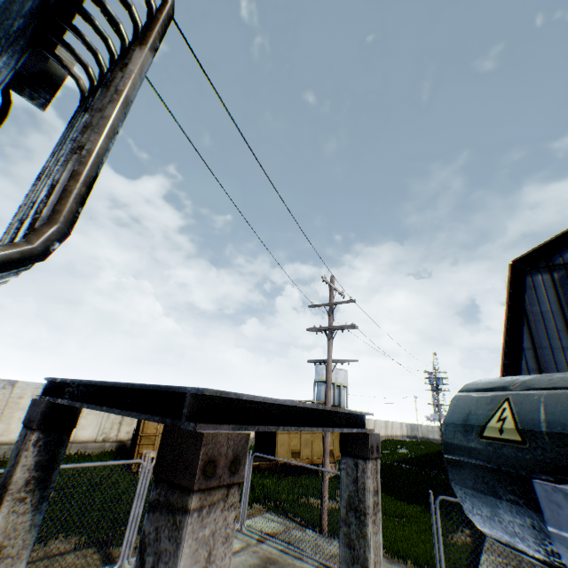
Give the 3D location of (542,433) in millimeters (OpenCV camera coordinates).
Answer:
(995, 575, 1093)

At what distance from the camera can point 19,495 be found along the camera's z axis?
230 cm

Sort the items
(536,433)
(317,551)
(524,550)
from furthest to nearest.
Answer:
(317,551) > (524,550) > (536,433)

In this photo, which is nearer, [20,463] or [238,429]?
[238,429]

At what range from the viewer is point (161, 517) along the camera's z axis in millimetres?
1293

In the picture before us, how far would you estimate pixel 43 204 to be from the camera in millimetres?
1591

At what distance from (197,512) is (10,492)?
217 centimetres

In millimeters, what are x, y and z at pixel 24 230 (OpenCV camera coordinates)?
(-1520, -314, 1663)

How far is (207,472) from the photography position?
4.27 ft

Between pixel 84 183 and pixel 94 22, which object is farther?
pixel 94 22

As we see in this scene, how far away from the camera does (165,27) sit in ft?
6.47

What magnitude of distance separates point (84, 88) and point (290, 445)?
19129 mm

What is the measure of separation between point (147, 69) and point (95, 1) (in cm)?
116

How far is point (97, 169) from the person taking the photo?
1445 millimetres

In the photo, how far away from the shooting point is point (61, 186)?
1.49 meters

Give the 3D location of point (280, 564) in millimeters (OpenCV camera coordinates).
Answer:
(-79, 7124, 7203)

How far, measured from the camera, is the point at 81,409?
272cm

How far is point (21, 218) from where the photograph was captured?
198cm

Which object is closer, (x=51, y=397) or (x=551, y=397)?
(x=551, y=397)

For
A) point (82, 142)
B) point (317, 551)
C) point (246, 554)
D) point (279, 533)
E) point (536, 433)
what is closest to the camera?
point (536, 433)

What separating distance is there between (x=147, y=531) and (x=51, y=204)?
64.8 inches

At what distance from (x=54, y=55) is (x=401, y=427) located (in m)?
79.5

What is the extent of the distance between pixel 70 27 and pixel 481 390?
4.10 metres
